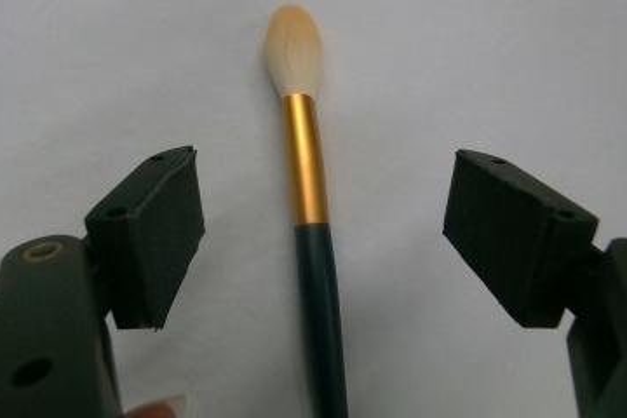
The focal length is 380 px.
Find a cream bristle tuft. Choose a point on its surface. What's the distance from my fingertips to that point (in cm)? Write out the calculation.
Where the fingertips would meet: pixel (319, 192), depth ≈ 10.8 cm
Cream bristle tuft: pixel (293, 47), depth ≈ 13.3 cm
Forward = object depth - fingertip depth = 13.3 - 10.8 = 2.5 cm
Right of the fingertips ≈ -0.8 cm
Down from the fingertips ≈ -5.2 cm
Straight-line distance = √(forward² + right² + down²) = √(2.5² + (-0.8)² + (-5.2)²) = 5.8 cm
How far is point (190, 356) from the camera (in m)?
0.13
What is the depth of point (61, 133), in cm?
13.1
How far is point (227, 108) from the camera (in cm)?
14.2
